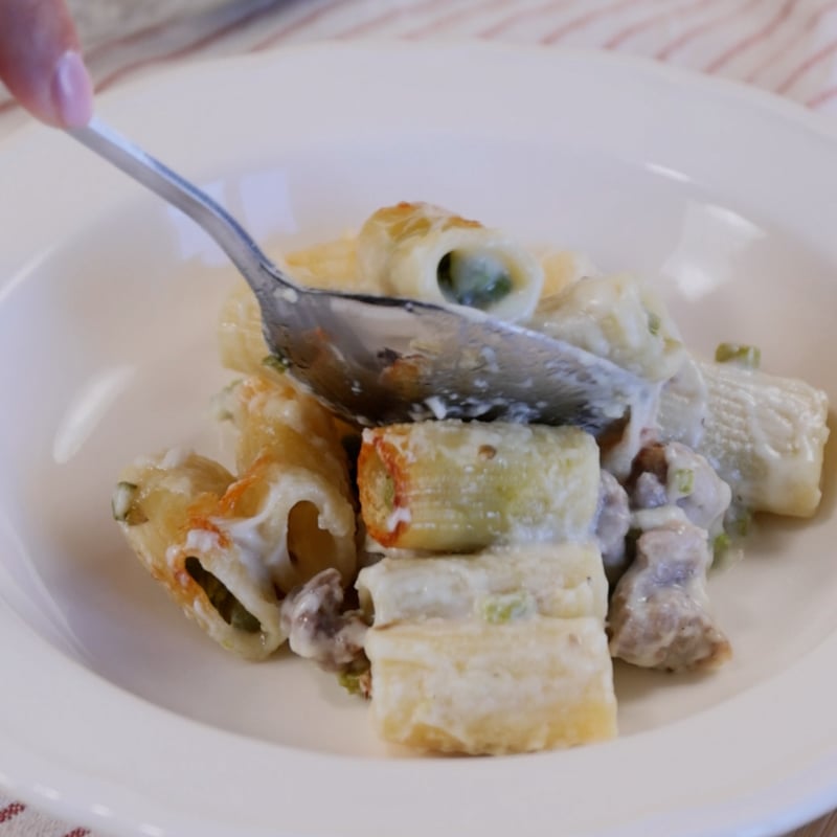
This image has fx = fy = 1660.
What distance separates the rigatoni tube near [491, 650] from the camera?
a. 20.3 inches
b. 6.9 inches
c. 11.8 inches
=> c. 11.8 inches
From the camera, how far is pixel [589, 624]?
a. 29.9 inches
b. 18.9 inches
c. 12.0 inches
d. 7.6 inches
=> c. 12.0 inches
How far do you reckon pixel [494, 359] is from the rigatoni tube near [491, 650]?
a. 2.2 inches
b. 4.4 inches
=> a. 2.2 inches
